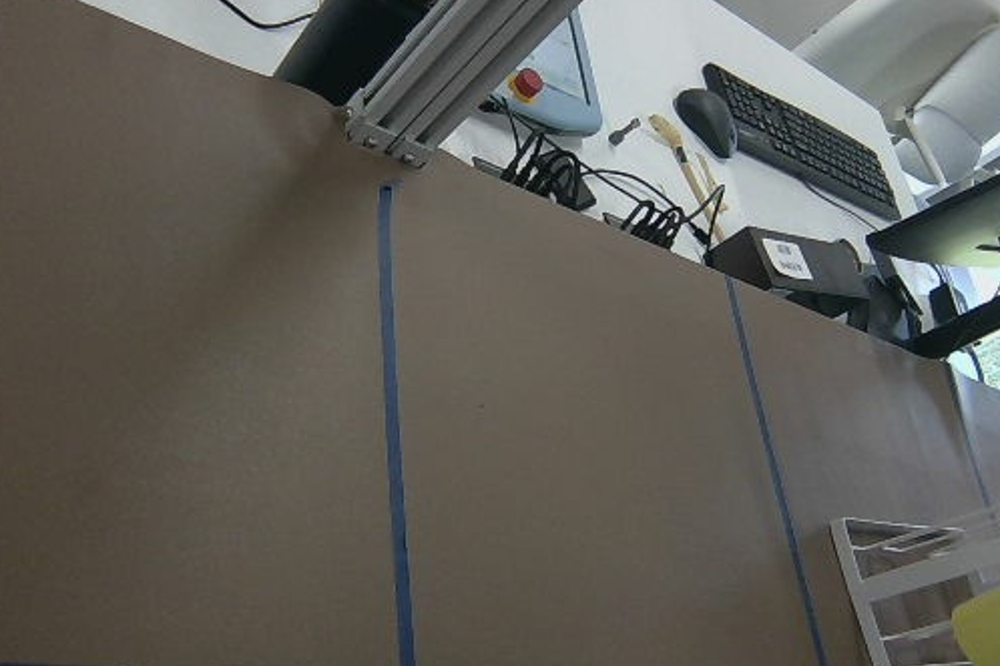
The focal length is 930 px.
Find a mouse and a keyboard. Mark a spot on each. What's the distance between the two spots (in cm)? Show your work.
Mouse: pixel (697, 107), depth ≈ 122.9 cm
Keyboard: pixel (782, 137), depth ≈ 137.4 cm
Offset in the image plane ≈ 16.0 cm
Depth offset = 137.4 - 122.9 = 14.5 cm
Total distance = sqrt(offset in the image plane^2 + depth offset^2) = sqrt(16.0^2 + 14.5^2) = 21.6 cm
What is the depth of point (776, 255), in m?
1.08
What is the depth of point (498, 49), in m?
0.60
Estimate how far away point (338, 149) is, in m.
0.65
